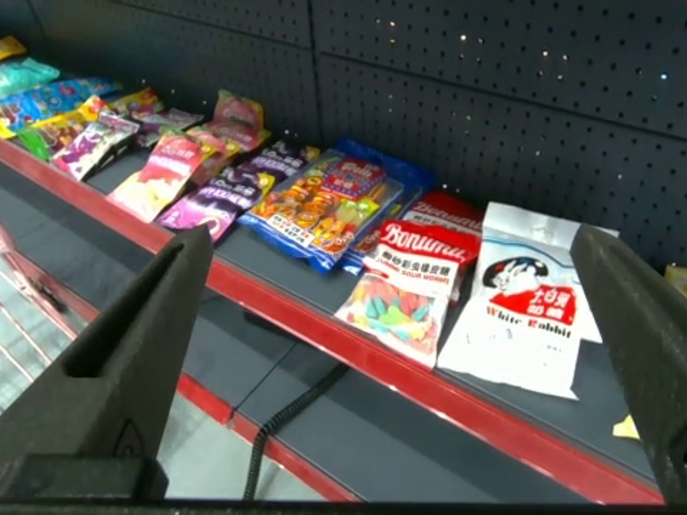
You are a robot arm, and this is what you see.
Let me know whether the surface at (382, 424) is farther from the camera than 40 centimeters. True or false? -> True
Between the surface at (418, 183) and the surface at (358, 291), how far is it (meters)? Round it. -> 0.22 meters
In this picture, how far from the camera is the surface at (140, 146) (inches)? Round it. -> 33 inches
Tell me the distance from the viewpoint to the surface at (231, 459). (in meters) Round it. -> 0.97 meters
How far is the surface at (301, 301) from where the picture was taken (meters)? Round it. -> 0.58 meters
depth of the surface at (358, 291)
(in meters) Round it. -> 0.56 meters
